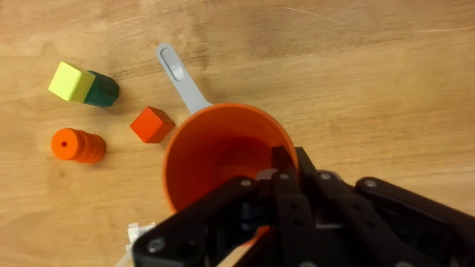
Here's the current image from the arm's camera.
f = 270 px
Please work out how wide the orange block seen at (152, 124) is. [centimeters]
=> 4.0
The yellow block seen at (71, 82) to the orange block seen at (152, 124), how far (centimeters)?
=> 9.1
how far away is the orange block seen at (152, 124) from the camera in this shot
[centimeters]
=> 30.0
